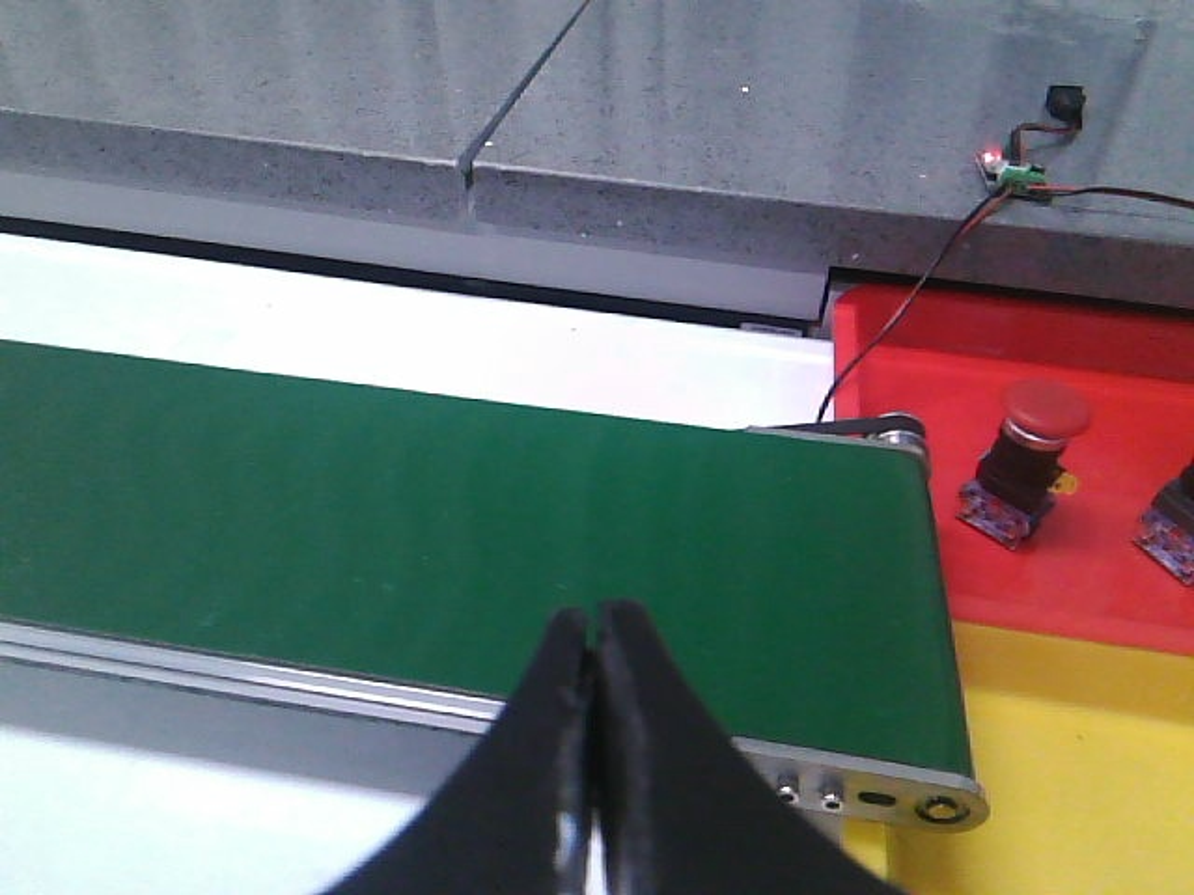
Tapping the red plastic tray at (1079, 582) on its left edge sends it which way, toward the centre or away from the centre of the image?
away from the centre
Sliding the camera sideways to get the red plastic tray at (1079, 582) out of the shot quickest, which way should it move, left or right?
left
